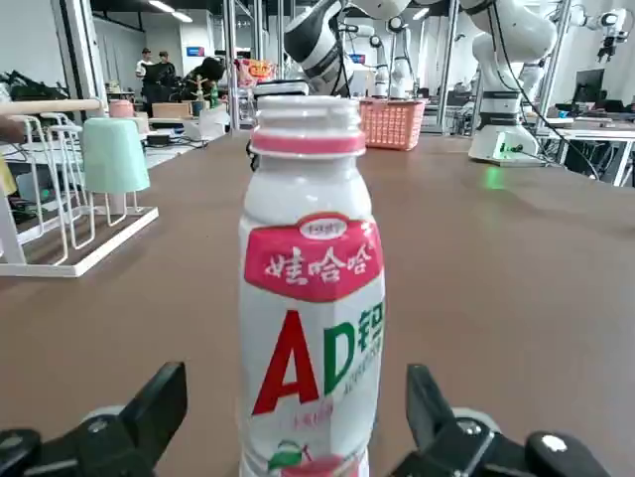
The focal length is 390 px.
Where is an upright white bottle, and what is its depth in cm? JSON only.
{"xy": [313, 299], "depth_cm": 13.1}
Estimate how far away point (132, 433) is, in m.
0.10
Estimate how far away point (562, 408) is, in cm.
26.4
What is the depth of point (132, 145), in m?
0.47
